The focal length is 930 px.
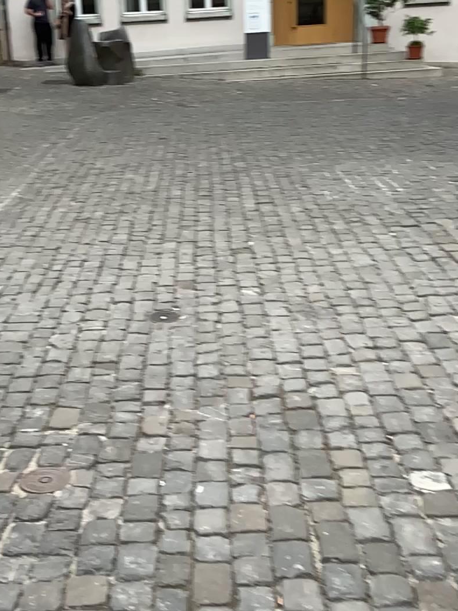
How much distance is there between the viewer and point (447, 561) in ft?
9.55

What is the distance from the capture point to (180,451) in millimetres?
3586

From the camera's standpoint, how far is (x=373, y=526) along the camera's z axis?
10.1ft

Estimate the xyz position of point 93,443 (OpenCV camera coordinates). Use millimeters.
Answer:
(-534, 541, 3655)

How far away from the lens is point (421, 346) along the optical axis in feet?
14.9

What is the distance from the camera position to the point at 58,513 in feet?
10.4

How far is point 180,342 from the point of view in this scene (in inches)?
184

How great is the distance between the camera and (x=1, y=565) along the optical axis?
2886 millimetres

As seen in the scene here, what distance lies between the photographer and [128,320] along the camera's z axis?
495cm

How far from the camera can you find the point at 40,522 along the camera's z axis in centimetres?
312
